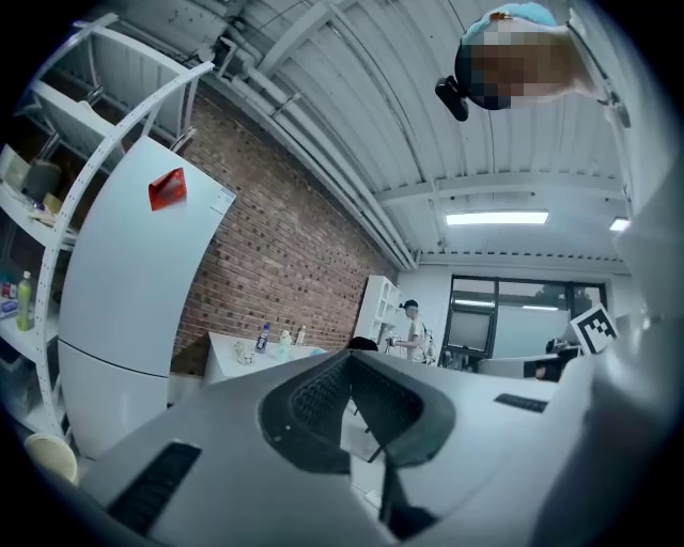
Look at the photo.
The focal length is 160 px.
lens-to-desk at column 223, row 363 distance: 0.65 meters.
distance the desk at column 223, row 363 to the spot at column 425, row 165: 2.19 meters.
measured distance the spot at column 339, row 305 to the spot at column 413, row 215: 1.75 meters.
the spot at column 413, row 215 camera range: 2.31 meters.
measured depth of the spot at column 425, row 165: 1.31 meters.
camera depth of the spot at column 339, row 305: 2.06 meters.
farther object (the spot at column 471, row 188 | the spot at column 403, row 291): The spot at column 403, row 291.
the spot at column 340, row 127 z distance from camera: 1.34 meters.
